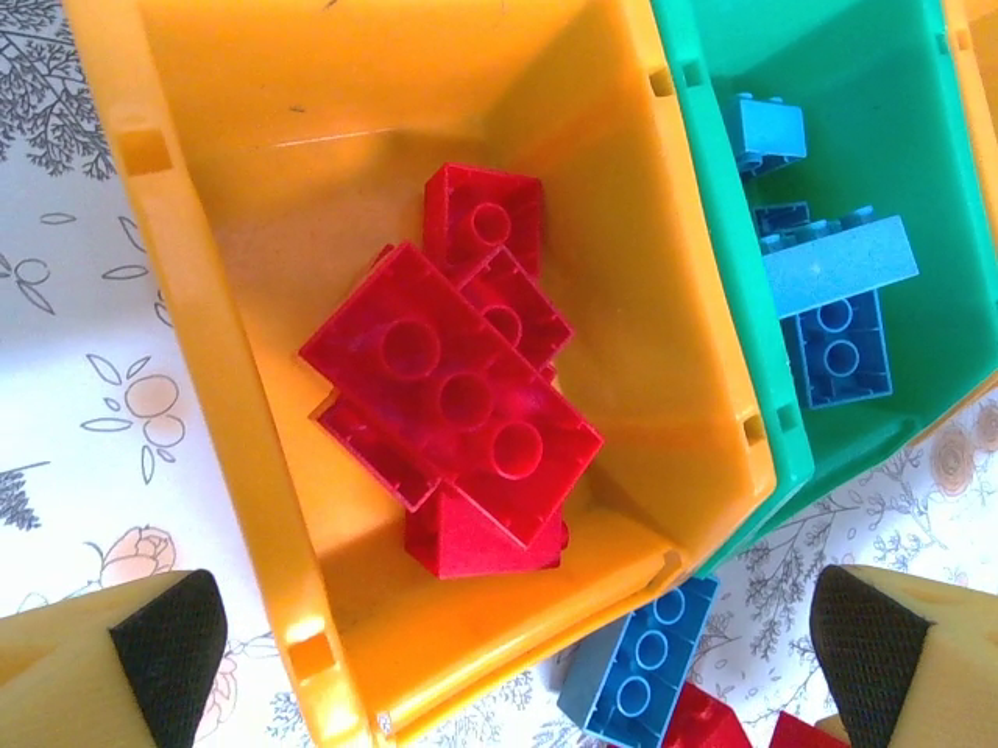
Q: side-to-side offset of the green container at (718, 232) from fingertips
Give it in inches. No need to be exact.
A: It's 2 inches to the right.
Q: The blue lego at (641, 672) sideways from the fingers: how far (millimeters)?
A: Just about 45 millimeters to the right.
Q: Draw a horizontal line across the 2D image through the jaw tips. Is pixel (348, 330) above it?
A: Yes.
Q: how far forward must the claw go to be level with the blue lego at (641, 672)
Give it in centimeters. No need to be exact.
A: Approximately 7 centimeters.
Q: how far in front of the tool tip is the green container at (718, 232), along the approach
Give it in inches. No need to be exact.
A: 3 inches ahead.
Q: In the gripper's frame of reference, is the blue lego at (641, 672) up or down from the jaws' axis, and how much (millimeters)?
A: Go 111 millimeters down.
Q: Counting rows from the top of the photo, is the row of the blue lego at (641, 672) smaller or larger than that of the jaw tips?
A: The row number is larger for the blue lego at (641, 672).
